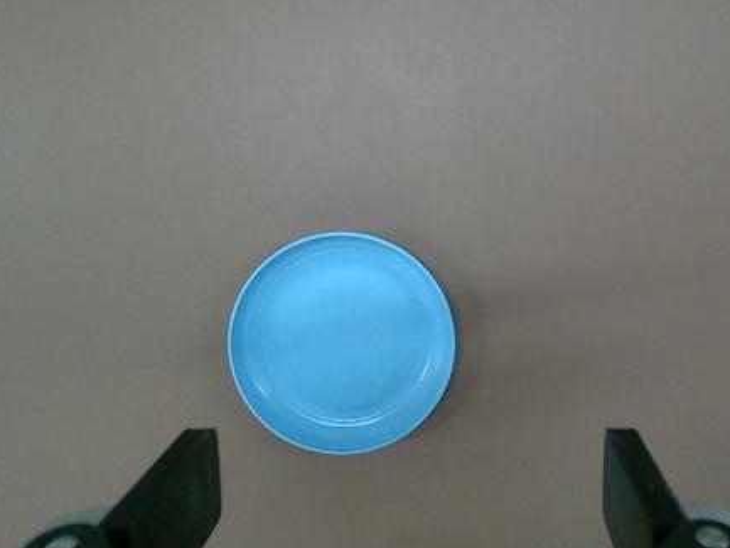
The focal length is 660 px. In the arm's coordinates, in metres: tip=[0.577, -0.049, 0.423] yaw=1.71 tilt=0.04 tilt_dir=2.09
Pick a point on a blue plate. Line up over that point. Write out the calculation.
Blue plate: pixel (343, 322)
Going straight down, the gripper lands at: (427, 228)
Error right in the picture ≈ -0.078 m
Error up in the picture ≈ -0.083 m
Picture right, in the arm's axes = (cos(yaw), sin(yaw)) = (cos(1.71), sin(1.71)) = (-0.139, 0.990)
Picture up, in the arm's axes = (-sin(yaw), cos(yaw)) = (-0.990, -0.139)
Move = error right · picture right + error up · picture up = -0.078 · (-0.139, 0.990) + (-0.083) · (-0.990, -0.139) = (0.093, -0.066) m
New position = tip + move = (0.577, -0.049) + (0.093, -0.066) = (0.670, -0.115) m
Distance to move = √(0.093² + (-0.066)²) = 0.114 m
Lined up before the move (within 0.02 m)? 0.114 ≥ 0.02, so no
